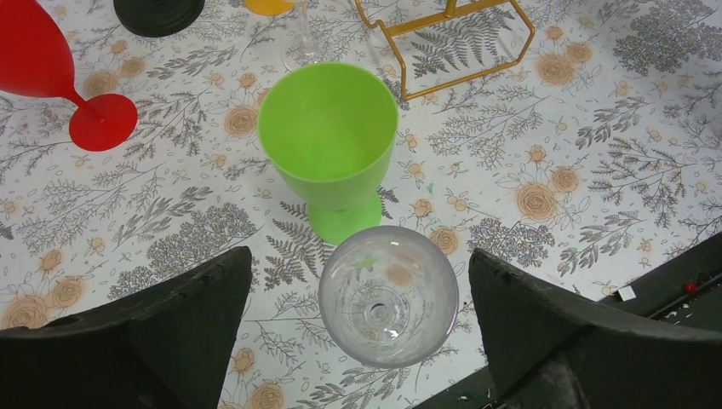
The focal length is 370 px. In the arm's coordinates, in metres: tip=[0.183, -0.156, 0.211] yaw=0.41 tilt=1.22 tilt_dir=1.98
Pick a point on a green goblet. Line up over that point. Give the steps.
Green goblet: at (327, 136)
Spot straight below the gripper: (357, 254)
Offset right in the picture ~ -0.027 m
Offset up in the picture ~ 0.116 m
Picture right, in the arm's axes = (cos(yaw), sin(yaw)) = (cos(0.41), sin(0.41)) = (0.917, 0.399)
Picture up, in the arm's axes = (-sin(yaw), cos(yaw)) = (-0.399, 0.917)
Move = offset right * picture right + offset up * picture up = -0.027 * (0.917, 0.399) + 0.116 * (-0.399, 0.917) = (-0.071, 0.096) m
Target = tip + move = (0.183, -0.156) + (-0.071, 0.096) = (0.112, -0.060) m
Length of the move = sqrt((-0.071)**2 + 0.096**2) = 0.119 m
Lined up before the move (within 0.02 m)? 0.119 >= 0.02, so no
